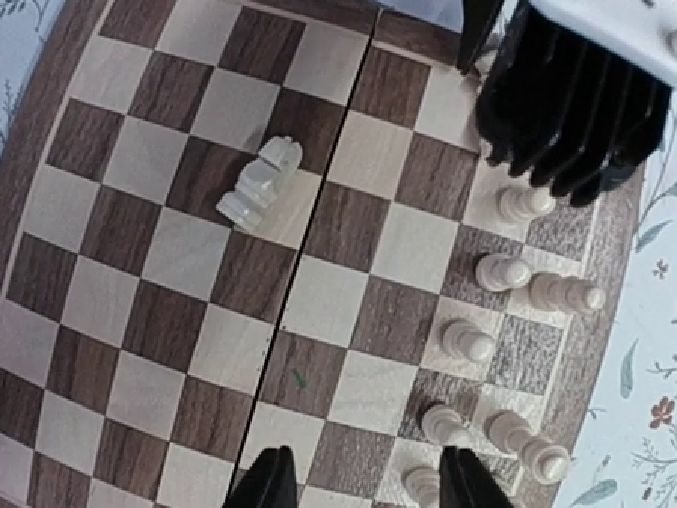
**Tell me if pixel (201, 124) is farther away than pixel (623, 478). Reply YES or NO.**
NO

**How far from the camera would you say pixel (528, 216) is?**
19.4 cm

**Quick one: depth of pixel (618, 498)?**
23.4 cm

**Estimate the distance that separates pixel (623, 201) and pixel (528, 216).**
5.9 cm

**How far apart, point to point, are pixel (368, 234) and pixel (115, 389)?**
12.3 cm

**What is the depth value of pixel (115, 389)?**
19.5 cm

